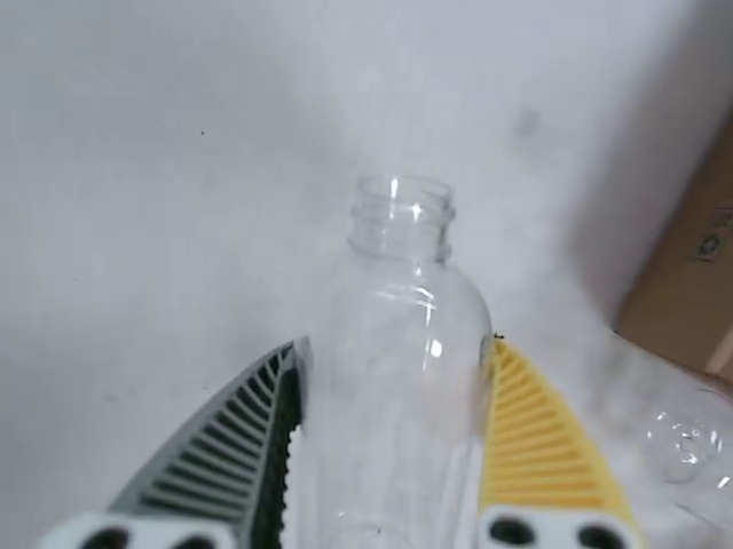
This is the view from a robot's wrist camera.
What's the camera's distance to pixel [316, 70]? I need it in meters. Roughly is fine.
0.17
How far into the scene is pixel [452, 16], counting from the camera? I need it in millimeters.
170
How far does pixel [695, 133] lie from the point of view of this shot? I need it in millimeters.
180
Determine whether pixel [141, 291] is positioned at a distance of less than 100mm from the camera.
no
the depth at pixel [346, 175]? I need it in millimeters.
176
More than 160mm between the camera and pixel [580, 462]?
no
